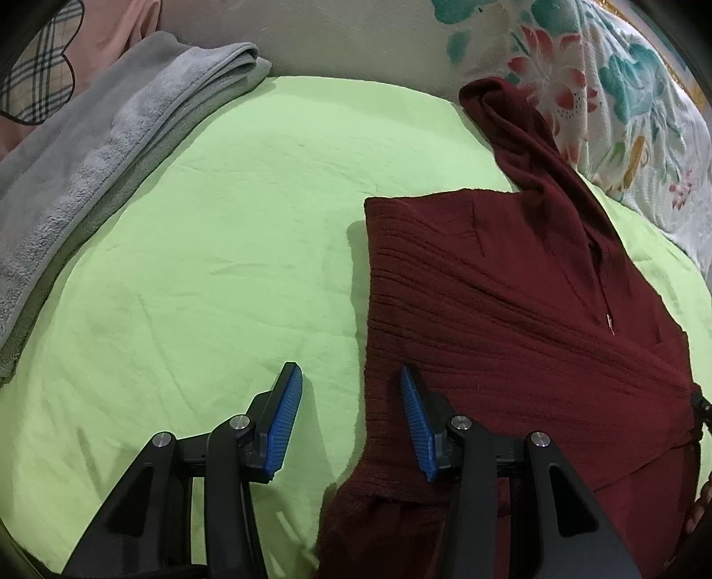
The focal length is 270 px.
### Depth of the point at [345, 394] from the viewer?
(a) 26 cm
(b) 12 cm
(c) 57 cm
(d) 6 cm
b

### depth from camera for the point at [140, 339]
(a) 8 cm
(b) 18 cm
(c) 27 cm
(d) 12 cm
d

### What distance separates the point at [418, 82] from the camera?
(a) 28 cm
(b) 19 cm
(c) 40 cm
a

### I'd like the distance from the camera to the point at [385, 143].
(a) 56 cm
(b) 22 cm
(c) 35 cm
b

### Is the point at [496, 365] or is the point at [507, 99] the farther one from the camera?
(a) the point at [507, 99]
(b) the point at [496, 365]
a

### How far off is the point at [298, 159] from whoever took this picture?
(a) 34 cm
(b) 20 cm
b

